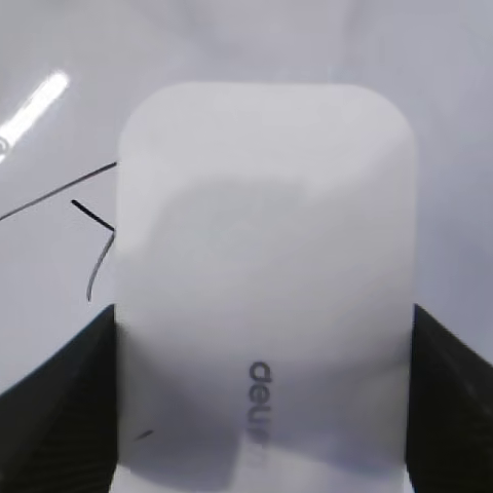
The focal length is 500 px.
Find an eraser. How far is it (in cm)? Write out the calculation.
Pixel: (267, 236)
Opposite edges: (117, 287), (412, 291)
Span in pixels = √((412 − 117)² + (291 − 287)²) = 295 px
Physical span ≈ 6.0 cm
Distance from the camera = focal length × physical span / span in pixels = 500 × 6.0 / 295 = 10.2 cm
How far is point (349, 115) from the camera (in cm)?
10.0
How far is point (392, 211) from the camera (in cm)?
10.0
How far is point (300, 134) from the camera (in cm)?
10.0
